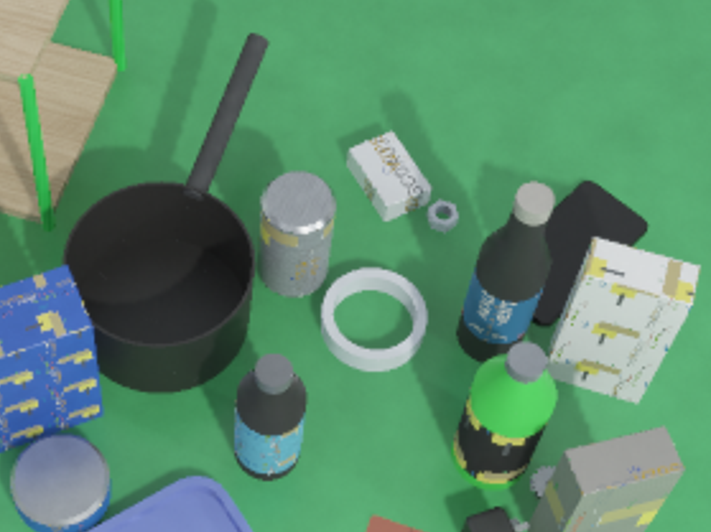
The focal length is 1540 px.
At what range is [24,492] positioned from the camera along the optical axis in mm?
1289

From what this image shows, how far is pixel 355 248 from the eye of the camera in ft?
4.865

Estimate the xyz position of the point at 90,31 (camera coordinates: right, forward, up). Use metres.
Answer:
(-0.276, 1.591, 0.245)

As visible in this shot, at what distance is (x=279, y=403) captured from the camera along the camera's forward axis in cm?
124.8

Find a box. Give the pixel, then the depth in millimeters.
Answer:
[605,497], 1217 millimeters

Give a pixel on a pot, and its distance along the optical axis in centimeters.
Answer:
[169, 266], 145.1 centimeters

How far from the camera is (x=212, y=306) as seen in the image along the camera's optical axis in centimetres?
143.2

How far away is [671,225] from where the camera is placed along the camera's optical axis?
1.526 metres

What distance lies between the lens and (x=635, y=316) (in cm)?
130.6

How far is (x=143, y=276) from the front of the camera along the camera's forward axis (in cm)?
144.2

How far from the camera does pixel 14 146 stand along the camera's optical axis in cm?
149.6
